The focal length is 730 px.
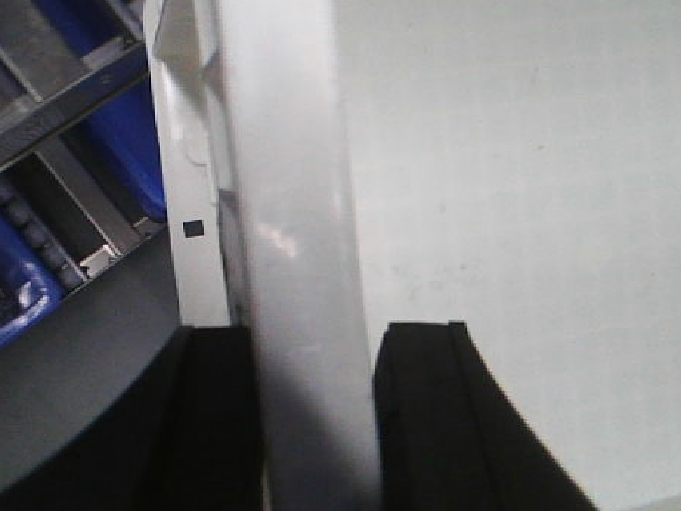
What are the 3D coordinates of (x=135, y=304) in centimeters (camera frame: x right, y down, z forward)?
(-31.9, 7.6, 113.4)

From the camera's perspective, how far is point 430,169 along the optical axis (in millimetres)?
330

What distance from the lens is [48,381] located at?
1127 mm

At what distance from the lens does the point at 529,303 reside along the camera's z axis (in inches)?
13.58

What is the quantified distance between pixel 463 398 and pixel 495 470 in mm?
13

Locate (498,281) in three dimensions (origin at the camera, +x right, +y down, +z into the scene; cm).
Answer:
(7.2, 1.1, 33.9)

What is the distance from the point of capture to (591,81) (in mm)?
344

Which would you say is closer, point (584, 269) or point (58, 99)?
point (584, 269)

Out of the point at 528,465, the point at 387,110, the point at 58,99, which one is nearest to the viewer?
the point at 528,465

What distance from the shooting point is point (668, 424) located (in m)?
0.373

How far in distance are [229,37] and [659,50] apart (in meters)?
0.327

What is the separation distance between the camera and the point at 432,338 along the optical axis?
100mm

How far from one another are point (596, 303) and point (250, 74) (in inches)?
11.99

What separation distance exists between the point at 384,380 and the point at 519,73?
0.270 m

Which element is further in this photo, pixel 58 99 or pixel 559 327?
pixel 58 99

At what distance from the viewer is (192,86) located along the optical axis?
0.829 feet

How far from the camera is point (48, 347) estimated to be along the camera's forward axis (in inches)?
44.02

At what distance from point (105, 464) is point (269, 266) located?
2.7cm

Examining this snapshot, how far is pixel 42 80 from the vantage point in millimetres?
425

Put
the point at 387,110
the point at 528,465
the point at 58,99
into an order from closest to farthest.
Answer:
the point at 528,465, the point at 387,110, the point at 58,99

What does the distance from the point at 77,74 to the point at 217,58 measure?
0.383m

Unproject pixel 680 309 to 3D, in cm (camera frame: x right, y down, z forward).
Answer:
(16.7, 2.6, 36.9)

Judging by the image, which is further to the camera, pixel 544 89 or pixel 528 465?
pixel 544 89
